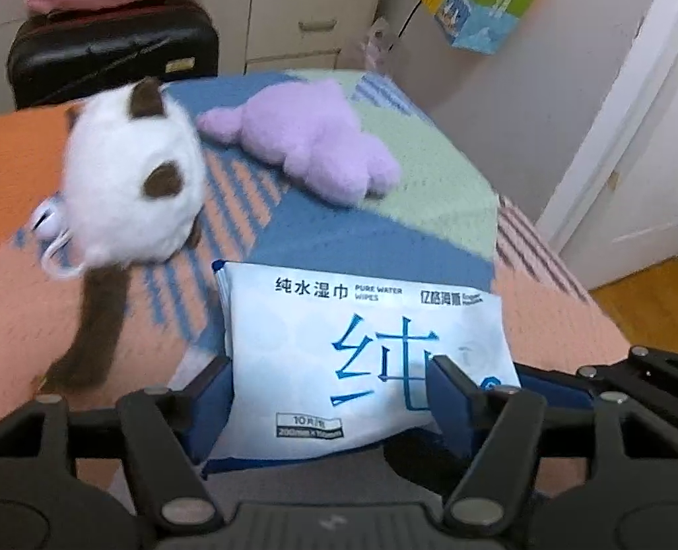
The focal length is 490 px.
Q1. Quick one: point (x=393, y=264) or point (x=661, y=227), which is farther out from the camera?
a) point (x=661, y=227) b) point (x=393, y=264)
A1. a)

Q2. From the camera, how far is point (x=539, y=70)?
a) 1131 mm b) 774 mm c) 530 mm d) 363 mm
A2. b)

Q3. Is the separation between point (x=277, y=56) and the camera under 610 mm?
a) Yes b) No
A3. b)

